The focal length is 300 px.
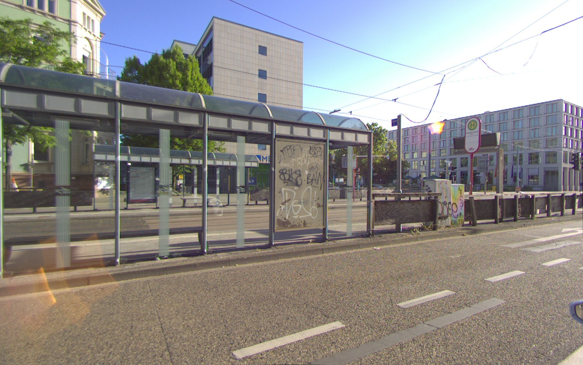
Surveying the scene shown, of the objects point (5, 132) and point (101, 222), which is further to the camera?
point (5, 132)

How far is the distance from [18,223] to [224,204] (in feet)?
28.2

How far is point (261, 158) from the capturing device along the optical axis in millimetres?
43585

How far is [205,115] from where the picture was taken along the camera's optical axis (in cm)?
534

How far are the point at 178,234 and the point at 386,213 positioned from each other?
5.37 meters

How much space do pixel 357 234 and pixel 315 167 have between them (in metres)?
1.99

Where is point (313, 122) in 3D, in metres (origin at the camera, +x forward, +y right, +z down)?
(6.61, 0.43, -1.32)

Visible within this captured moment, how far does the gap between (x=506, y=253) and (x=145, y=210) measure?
1322 centimetres

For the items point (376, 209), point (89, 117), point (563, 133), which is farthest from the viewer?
point (563, 133)

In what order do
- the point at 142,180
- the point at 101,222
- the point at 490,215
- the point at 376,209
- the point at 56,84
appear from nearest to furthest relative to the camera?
1. the point at 56,84
2. the point at 376,209
3. the point at 101,222
4. the point at 490,215
5. the point at 142,180

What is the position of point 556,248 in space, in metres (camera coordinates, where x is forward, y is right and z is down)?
(6.67, 5.87, 1.37)

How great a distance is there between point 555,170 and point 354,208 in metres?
89.4

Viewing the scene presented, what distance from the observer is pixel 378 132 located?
74504 millimetres

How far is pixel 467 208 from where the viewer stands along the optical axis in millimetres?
10105

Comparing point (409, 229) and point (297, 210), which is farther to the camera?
point (409, 229)

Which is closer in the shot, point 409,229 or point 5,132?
point 409,229

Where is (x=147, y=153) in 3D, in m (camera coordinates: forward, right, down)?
(14.26, -6.97, -1.45)

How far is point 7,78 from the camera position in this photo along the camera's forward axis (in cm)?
403

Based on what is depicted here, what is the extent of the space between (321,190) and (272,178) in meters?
1.28

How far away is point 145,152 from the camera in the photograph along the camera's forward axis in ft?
46.6

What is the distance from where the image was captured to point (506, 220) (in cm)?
1061

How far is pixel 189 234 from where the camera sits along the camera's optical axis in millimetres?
7271

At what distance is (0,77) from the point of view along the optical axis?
3.99m
